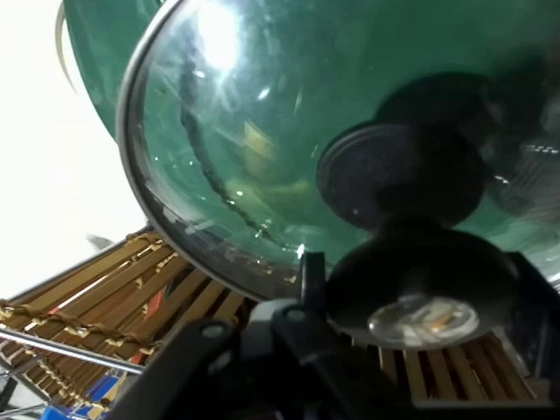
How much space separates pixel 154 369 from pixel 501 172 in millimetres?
124

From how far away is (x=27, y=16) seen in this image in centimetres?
25.8

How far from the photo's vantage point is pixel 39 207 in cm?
40.8

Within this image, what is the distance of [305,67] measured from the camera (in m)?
0.16

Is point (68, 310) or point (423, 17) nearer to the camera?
point (423, 17)

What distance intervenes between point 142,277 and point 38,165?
124 millimetres

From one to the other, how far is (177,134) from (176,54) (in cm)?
2.9

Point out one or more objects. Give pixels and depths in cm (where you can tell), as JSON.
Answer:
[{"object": "green plate", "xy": [116, 16], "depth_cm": 18.4}, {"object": "glass lid", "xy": [397, 172]}]

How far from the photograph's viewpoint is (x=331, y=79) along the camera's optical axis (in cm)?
15.8

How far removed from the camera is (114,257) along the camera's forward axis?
0.31 metres

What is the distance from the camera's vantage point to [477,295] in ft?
0.44

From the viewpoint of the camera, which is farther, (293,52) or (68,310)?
(68,310)

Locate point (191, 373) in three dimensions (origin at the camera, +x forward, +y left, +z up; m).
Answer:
(0.102, 0.017, -0.031)

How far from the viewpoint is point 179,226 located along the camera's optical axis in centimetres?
20.2

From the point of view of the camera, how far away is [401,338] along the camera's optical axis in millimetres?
147

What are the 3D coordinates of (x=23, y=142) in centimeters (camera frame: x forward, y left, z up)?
(35.1, 16.1, 4.3)

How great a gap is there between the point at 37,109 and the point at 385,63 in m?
0.23

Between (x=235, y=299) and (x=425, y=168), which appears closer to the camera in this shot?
(x=425, y=168)
